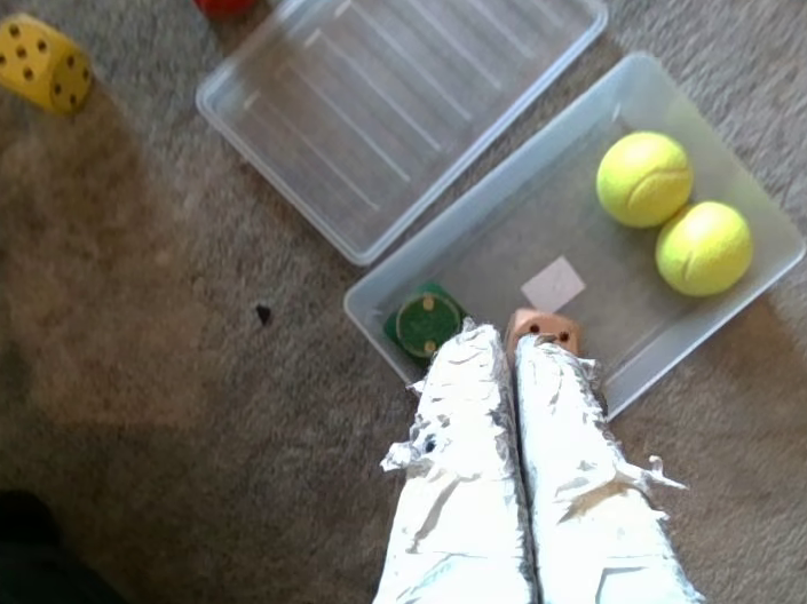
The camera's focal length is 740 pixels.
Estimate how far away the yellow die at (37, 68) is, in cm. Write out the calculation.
True span: about 5.3 cm
Edge pixels: (23, 95), (59, 30)
Span in pixels = sqrt((59 - 23)^2 + (95 - 30)^2) = 74 px
Distance from the camera = focal length * true span / span in pixels = 740 * 5.3 / 74 = 53.0 cm
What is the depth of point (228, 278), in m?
0.57
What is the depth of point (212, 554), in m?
0.57
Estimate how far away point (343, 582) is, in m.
0.57
